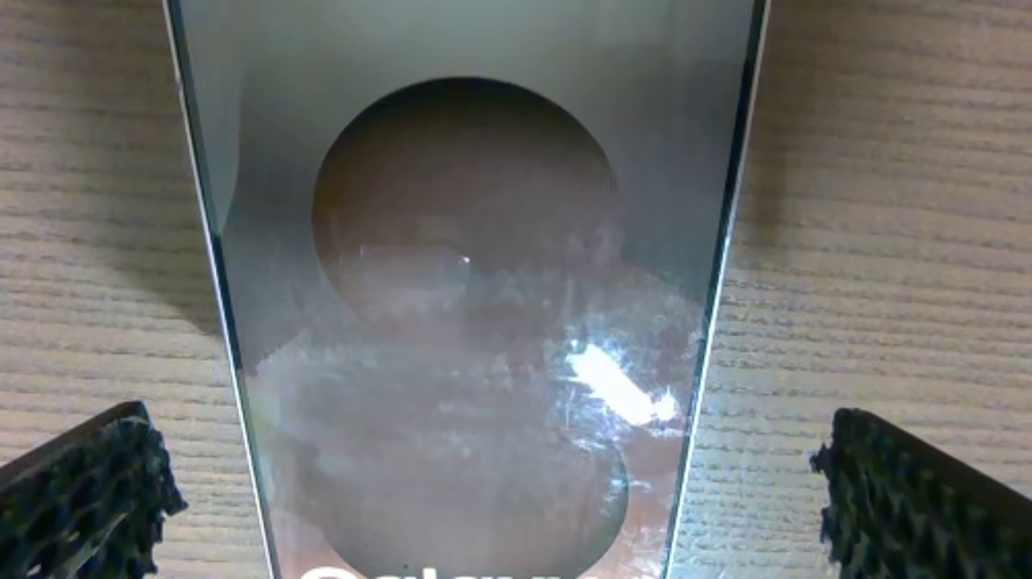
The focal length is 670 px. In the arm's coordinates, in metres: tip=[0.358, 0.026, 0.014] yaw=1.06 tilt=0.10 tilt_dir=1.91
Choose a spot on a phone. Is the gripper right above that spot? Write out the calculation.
Phone: pixel (466, 229)
Spot straight below the gripper: (502, 376)
Gap right in the image ≈ -0.005 m
Gap up in the image ≈ 0.027 m
Image right, in the arm's axes = (cos(yaw), sin(yaw)) = (cos(1.06), sin(1.06)) = (0.489, 0.872)
Image up, in the arm's axes = (-sin(yaw), cos(yaw)) = (-0.872, 0.489)
Move = gap right × image right + gap up × image up = -0.005 × (0.489, 0.872) + 0.027 × (-0.872, 0.489) = (-0.026, 0.009) m
New position = tip + move = (0.358, 0.026) + (-0.026, 0.009) = (0.332, 0.035) m
Distance to move = √((-0.026)² + 0.009²) = 0.028 m
Lined up (within 0.02 m)? 0.028 ≥ 0.02, so no
